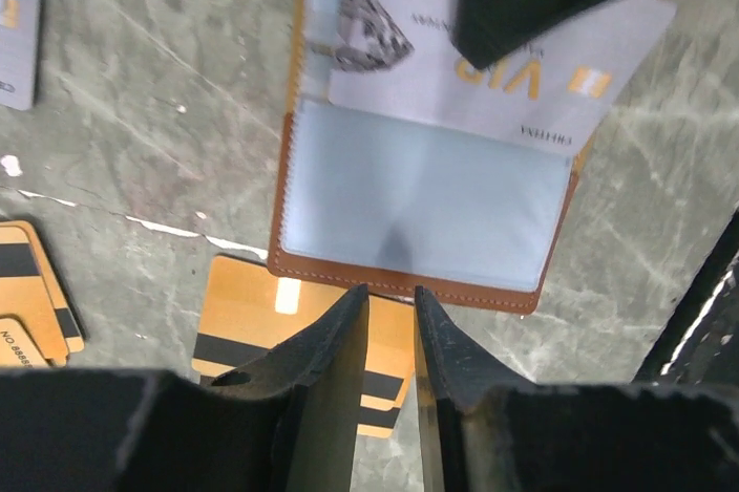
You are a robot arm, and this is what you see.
**Question:** Give the lateral move that would center the gripper on the silver-grey card near x=0, y=46. In centimeters, please.
**Answer:** 11.4 cm to the left

**Question:** Tell me whether the jaws would still fall short of the silver-grey card near x=0, y=46 once pushed 7 cm along their axis. (Y/N)
**Answer:** N

